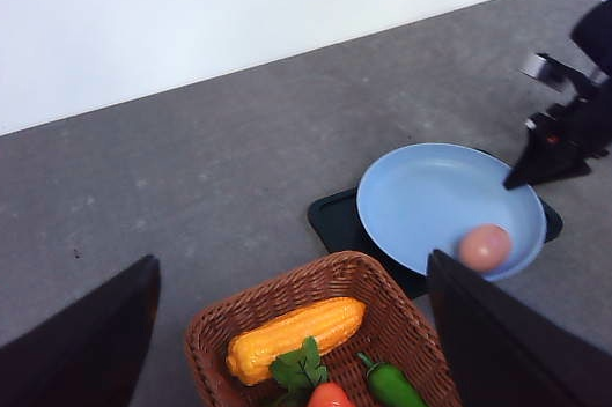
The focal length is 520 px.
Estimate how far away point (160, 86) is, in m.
0.874
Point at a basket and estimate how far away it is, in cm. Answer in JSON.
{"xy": [396, 335], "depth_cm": 48.1}
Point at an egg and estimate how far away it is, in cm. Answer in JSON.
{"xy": [486, 246], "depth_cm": 56.2}
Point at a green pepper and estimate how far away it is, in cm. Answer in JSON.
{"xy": [391, 387], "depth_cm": 43.9}
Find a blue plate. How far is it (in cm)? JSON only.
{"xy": [427, 192], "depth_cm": 67.1}
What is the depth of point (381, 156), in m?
0.735
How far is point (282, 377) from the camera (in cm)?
44.8
